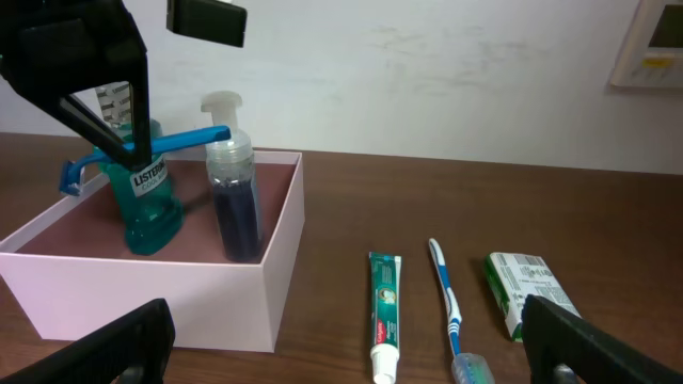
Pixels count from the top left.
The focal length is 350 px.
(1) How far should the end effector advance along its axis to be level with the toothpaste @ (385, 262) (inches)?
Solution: approximately 8.7in
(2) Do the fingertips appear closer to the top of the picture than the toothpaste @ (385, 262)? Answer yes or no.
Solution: no
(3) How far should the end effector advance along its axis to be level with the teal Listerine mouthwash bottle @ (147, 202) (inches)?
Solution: approximately 9.5in
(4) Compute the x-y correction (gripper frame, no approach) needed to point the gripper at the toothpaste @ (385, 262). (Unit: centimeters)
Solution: right 4.7cm, down 14.4cm
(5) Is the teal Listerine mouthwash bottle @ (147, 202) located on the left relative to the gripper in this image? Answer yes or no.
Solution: yes
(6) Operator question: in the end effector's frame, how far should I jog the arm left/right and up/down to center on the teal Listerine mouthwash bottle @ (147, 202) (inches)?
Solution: left 7.7in, down 3.3in
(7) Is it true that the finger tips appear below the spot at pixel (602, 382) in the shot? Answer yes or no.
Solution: no
